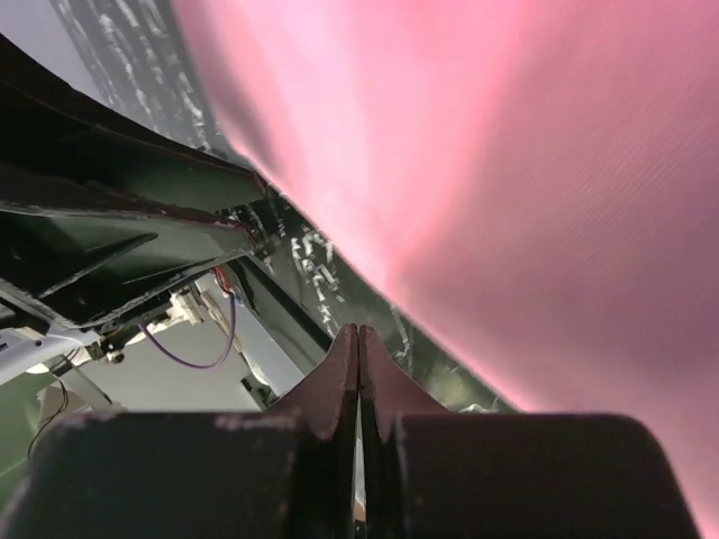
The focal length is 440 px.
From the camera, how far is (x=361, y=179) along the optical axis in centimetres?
16.4

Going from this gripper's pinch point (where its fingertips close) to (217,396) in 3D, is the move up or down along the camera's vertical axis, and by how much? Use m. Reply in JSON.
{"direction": "down", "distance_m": 0.628}

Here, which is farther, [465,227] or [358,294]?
[358,294]

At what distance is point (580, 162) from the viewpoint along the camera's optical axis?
0.09 metres

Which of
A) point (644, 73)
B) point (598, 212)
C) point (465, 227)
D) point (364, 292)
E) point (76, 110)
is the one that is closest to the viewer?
point (644, 73)

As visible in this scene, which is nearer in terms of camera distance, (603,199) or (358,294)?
(603,199)

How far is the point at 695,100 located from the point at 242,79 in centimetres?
17.7

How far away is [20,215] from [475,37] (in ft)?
0.47

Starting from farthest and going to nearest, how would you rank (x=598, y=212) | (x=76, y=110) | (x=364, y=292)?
(x=364, y=292) → (x=76, y=110) → (x=598, y=212)

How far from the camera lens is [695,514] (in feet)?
0.39

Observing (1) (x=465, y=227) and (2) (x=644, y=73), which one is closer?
(2) (x=644, y=73)

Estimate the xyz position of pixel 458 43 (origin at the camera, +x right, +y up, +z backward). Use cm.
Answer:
(2.1, 5.2, -9.8)

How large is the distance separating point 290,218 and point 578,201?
7.12 inches

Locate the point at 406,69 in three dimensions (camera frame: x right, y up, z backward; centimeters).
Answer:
(1.1, 5.4, -11.5)

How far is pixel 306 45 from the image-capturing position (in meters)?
0.14

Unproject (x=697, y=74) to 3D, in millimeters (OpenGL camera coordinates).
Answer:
(52, 31, -67)

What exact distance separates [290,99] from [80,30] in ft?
1.41

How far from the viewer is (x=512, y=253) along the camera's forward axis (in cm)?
12.1

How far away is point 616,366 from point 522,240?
4.1 centimetres

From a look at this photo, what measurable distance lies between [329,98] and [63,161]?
0.10 meters

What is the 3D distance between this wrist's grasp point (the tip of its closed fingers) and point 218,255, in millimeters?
61

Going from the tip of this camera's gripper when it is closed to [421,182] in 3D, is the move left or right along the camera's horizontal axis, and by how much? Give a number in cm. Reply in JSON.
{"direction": "right", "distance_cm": 2.0}

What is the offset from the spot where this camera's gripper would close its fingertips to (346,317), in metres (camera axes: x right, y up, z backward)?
(-0.009, -0.007, -0.122)

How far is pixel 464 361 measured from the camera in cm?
17.8

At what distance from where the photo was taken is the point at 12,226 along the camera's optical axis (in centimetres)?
14.2

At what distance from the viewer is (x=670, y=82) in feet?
0.23

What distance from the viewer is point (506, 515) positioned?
29 mm
